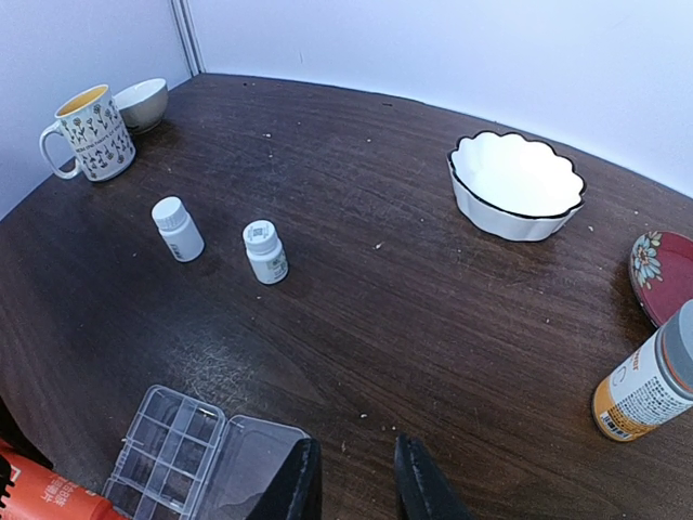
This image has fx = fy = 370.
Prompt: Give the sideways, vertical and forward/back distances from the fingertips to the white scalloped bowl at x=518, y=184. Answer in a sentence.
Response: Reaching the white scalloped bowl means the fingers travel 17.4 centimeters right, 1.4 centimeters up and 29.8 centimeters forward.

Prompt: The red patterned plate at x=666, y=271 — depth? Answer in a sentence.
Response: By my estimate, the red patterned plate is 27.4 centimeters from the camera.

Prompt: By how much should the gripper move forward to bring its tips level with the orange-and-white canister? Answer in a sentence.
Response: Only counting the approach direction, the orange-and-white canister is forward of the fingertip plane by 4.7 centimeters.

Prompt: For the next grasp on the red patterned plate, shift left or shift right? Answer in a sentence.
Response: Compared with the jaws, the red patterned plate is off to the right.

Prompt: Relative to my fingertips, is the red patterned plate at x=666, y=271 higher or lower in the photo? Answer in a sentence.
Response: In the photo, the red patterned plate at x=666, y=271 appears higher than the fingertips.

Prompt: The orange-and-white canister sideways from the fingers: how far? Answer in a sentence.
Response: Measured left/right from the fingertips, the orange-and-white canister sits 16.6 centimeters right.

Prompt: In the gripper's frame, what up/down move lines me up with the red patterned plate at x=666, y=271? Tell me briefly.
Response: It's 3.6 centimeters down in the gripper's frame.

